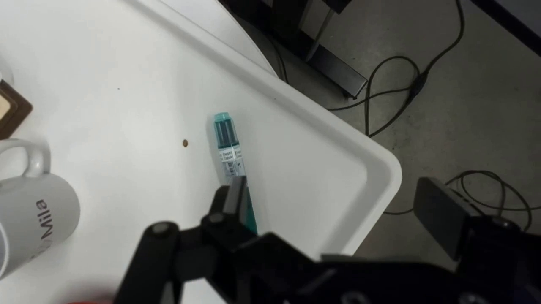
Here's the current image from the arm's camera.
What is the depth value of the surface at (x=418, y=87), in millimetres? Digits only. 1060
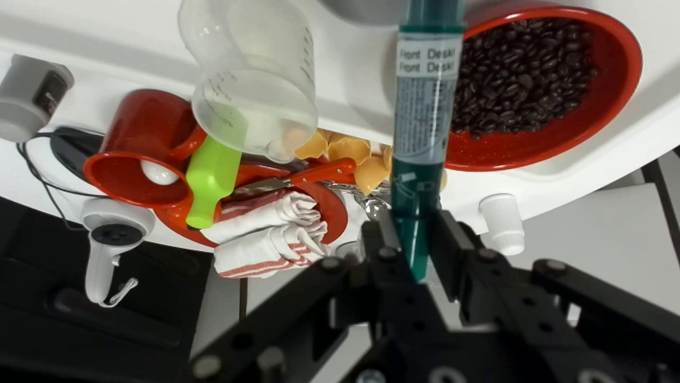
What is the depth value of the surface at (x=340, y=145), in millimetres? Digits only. 365
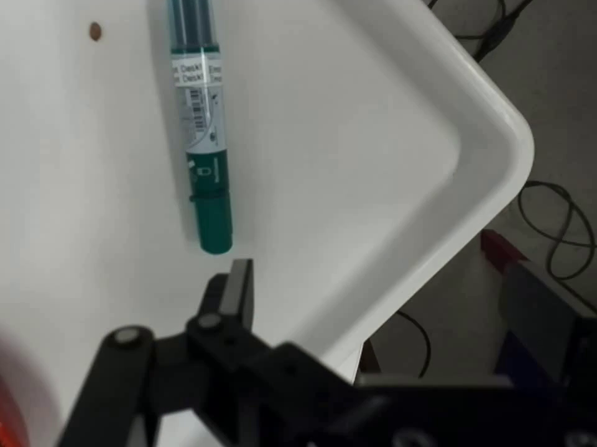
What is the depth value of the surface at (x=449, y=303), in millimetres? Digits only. 1199
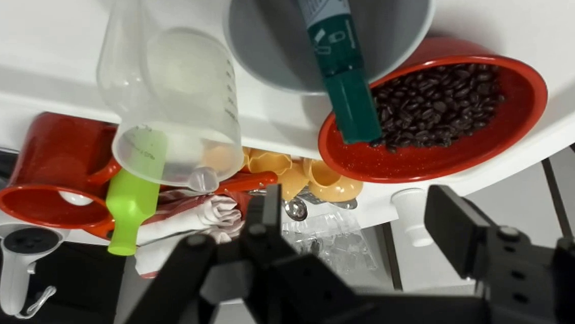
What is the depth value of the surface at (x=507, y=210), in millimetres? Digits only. 980
